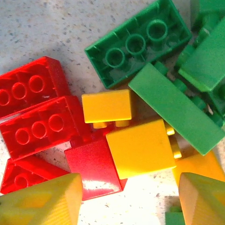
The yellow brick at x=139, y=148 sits 2.8 centimetres from the gripper's fingertips.
